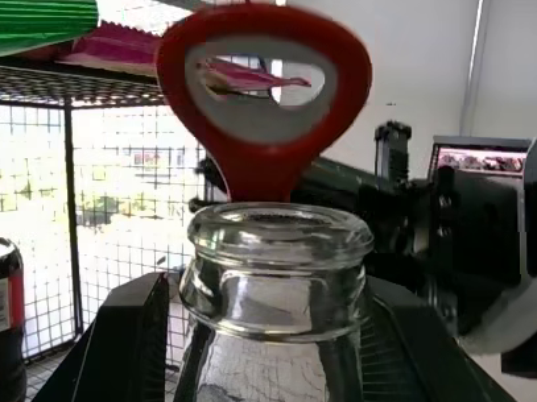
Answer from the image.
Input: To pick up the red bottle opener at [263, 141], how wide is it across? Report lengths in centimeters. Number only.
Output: 3.3
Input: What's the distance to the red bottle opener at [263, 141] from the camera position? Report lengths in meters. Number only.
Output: 0.098
